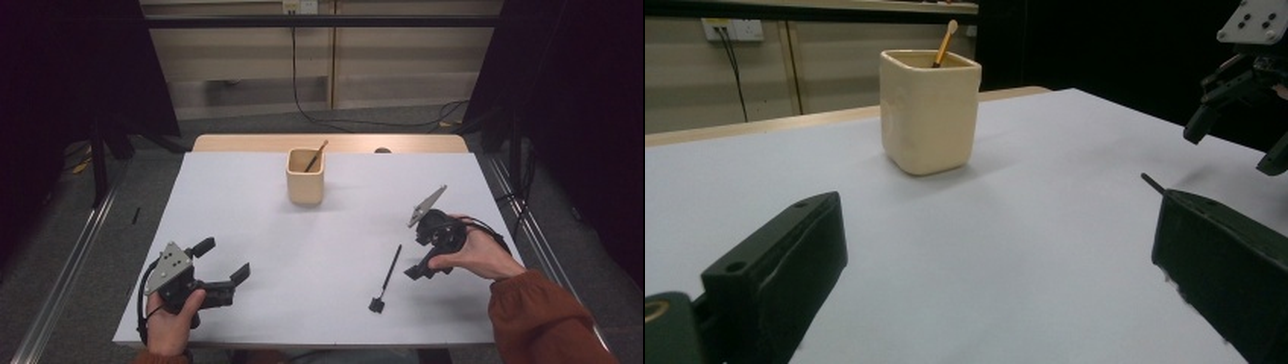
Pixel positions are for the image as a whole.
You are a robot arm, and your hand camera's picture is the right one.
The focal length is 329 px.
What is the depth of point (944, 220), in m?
0.279
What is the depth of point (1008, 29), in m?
1.416
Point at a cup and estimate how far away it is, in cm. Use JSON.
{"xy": [931, 109], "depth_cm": 29.4}
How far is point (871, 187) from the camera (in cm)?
30.9
